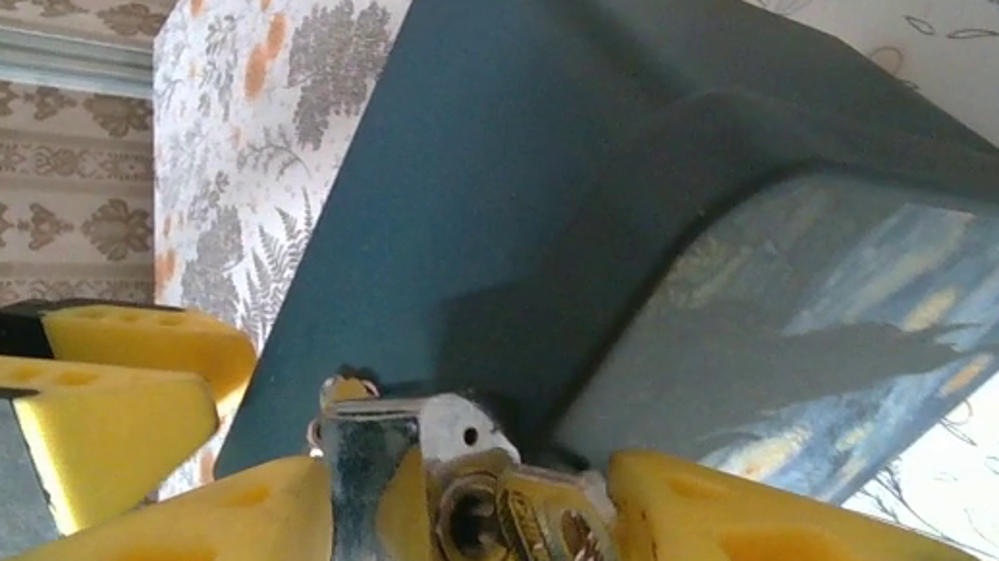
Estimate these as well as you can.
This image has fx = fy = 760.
- On the image's horizontal axis, does the small silvery padlock at <386, 500> fall left or right of the key at <560, 548>?
1: right 2: left
- 2
- Quick check: if the gripper pushes 3.7 cm straight ahead, do the fingertips go beyond the dark blue box at <531, 162>?
1: No 2: Yes
- 2
- In image coordinates, must the dark blue box at <531, 162> move up or down to reach the key at <560, 548>?
1: down 2: up
- 1
- If someone slid the dark blue box at <531, 162> over to the small silvery padlock at <386, 500>, would it travel up or down in the frame?
1: up 2: down
- 2
